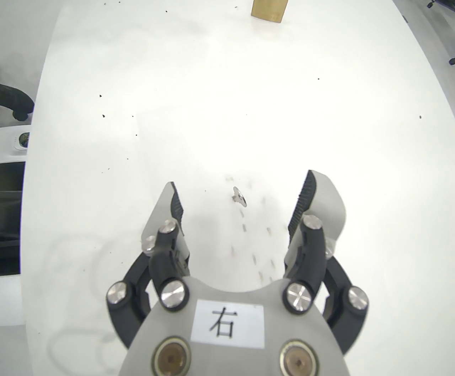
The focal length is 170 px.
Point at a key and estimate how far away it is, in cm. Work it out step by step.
Location: (240, 197)
Edges: (233, 191), (244, 207)
Size in pixels = √((244 - 233)² + (207 - 191)²) = 19 px
Real size ≈ 1.9 cm
Depth = focal length · real size / size in pixels = 170 · 1.9 / 19 = 17.0 cm
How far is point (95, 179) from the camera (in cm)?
16.8
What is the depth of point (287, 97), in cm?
20.5
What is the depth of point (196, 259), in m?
0.16
